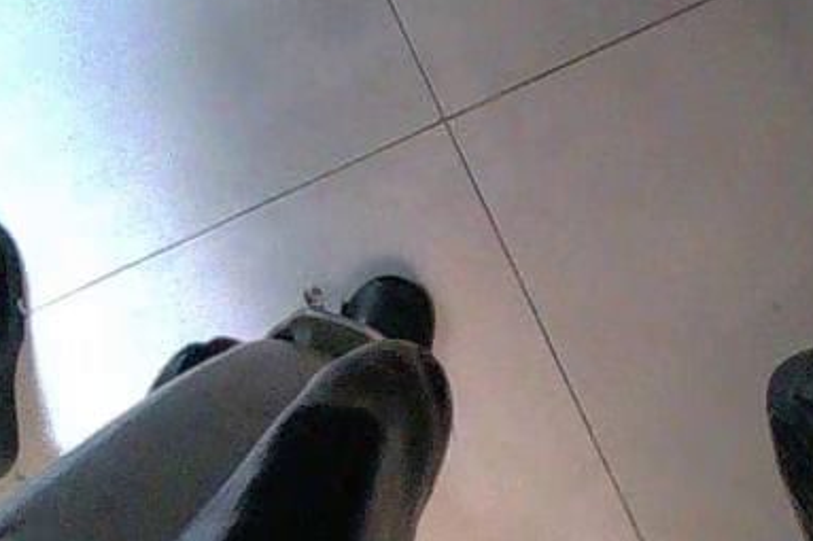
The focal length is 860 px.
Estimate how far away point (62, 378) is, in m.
0.61
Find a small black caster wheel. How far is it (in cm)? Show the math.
Pixel: (395, 306)
Edge pixels: (360, 289), (434, 326)
Size in the image = √((434 − 360)² + (326 − 289)²) = 83 px
Real size ≈ 5.9 cm
Distance from the camera = focal length × real size / size in the image = 860 × 5.9 / 83 = 61.1 cm
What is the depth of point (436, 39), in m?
0.61
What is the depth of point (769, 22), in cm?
64.1
